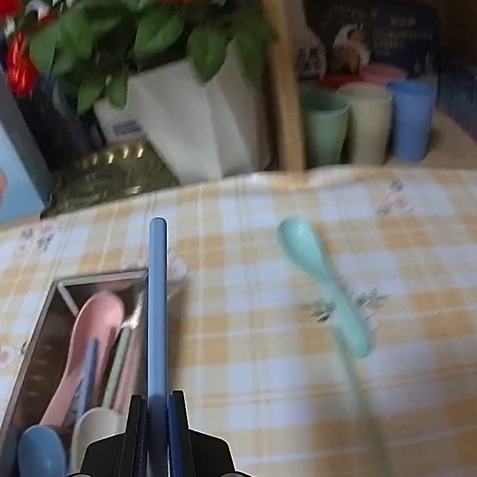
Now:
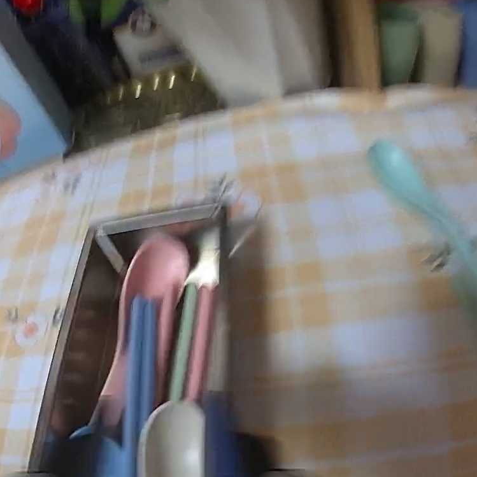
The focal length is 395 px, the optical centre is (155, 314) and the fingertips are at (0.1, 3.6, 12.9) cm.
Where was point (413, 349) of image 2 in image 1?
[288, 383]
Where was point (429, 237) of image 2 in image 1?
[317, 297]
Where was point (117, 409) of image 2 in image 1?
[60, 417]
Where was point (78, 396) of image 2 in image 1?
[34, 406]
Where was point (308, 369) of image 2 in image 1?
[204, 394]
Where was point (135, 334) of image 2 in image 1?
[79, 364]
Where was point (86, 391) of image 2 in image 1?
[40, 403]
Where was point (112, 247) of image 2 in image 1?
[69, 296]
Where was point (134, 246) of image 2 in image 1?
[85, 296]
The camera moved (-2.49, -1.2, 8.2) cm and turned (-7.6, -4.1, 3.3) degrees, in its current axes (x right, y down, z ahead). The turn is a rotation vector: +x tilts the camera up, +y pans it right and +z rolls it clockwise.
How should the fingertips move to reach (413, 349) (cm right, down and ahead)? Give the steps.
Same point in image 1: (288, 383)
Lens distortion: too large to triangulate
Depth ≈ 18.0 cm
Right of the camera ≈ 14.0 cm
Down from the camera ≈ 1.9 cm
From the fingertips = (right, down, depth) - fingertips = (14.0, 1.9, 18.0) - (0.1, 3.6, 12.9) = (13.9, -1.7, 5.1) cm
Would closing now pinch that exact spot? no
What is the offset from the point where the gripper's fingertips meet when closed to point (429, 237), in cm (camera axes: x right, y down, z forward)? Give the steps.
Same point in image 1: (317, 297)
Lens distortion: too large to triangulate
Depth ≈ 20.8 cm
Right of the camera ≈ 17.8 cm
Down from the camera ≈ -5.0 cm
From the fingertips = (right, down, depth) - fingertips = (17.8, -5.0, 20.8) - (0.1, 3.6, 12.9) = (17.7, -8.6, 7.9) cm
Would closing now pinch that exact spot? no
